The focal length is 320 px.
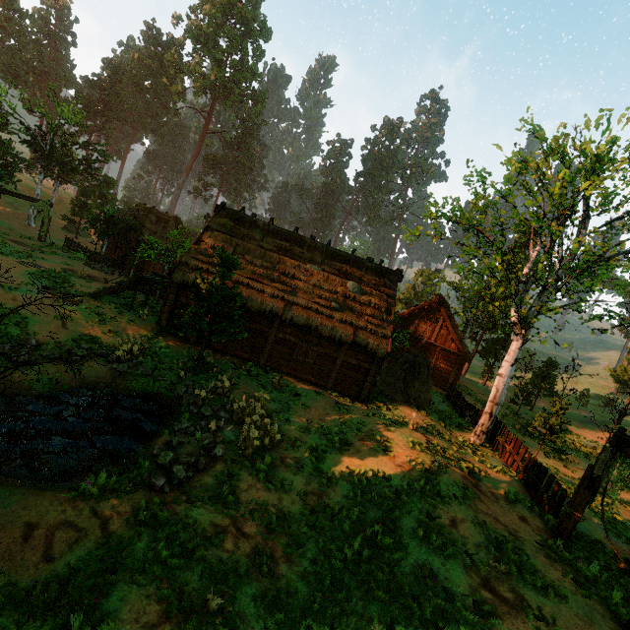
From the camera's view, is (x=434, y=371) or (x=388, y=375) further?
(x=434, y=371)

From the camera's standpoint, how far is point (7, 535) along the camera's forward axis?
20.9ft

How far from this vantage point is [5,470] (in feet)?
26.3

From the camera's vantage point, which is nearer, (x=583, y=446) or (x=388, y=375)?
(x=388, y=375)

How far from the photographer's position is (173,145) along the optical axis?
68250mm

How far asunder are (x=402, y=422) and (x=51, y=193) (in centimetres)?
6299

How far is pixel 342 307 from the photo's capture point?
18062 mm

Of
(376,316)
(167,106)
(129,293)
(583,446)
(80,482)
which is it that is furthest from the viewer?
(167,106)

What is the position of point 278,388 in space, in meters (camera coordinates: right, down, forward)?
(-1.89, 3.75, 16.09)

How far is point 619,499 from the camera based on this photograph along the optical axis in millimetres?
16078

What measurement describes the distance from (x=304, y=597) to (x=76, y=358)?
12.2 meters

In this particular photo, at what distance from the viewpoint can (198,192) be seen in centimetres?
6272

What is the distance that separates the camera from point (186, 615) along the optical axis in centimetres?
575

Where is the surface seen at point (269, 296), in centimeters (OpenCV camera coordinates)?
(-250, -99, 1719)

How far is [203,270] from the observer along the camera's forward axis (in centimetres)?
1702

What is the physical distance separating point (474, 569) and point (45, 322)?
18.5 metres

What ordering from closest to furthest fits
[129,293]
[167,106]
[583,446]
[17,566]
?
[17,566] → [129,293] → [583,446] → [167,106]

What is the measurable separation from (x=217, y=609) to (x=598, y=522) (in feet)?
43.7

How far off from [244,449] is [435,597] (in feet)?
23.0

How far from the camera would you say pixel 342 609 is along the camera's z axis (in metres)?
6.64

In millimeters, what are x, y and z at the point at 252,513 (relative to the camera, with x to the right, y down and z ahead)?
(-1739, 5520, 8766)

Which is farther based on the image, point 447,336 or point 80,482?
point 447,336

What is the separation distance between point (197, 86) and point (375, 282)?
56.5 metres
